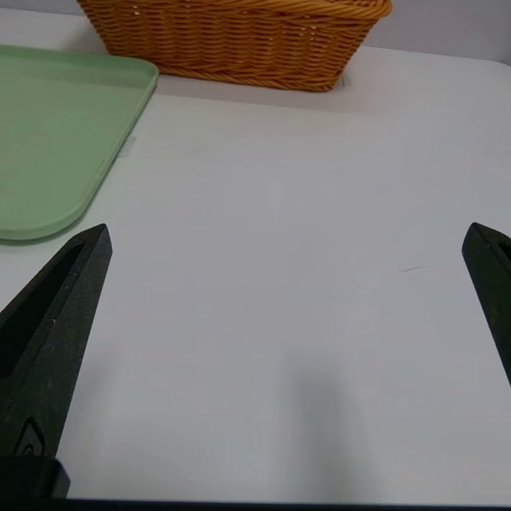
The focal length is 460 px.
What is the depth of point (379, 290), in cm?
25.7
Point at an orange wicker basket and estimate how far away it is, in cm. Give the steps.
Location: (272, 43)
Endpoints: (106, 45), (358, 45)
Size in the image = 358 − 106 = 252 px
Physical size ≈ 23.9 cm
Depth = focal length × physical size / size in the image = 460 × 23.9 / 252 = 43.6 cm
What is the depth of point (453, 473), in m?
0.183
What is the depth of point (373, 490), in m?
0.176
